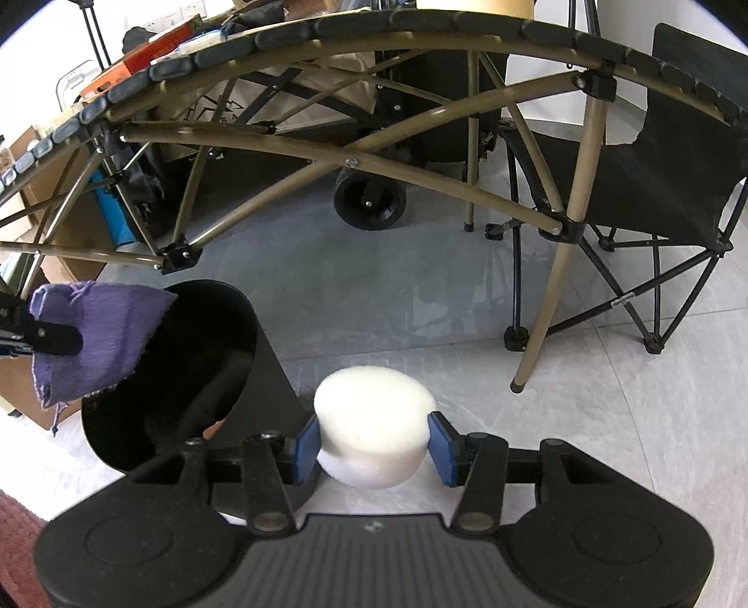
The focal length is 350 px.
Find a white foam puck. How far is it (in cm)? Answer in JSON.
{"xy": [372, 412], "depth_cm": 13.7}
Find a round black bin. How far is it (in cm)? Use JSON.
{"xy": [209, 366], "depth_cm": 44.7}
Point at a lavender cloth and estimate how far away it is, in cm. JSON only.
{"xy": [115, 319], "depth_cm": 20.6}
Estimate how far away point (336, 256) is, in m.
0.767
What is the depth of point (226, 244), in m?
0.856
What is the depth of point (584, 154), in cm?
22.8
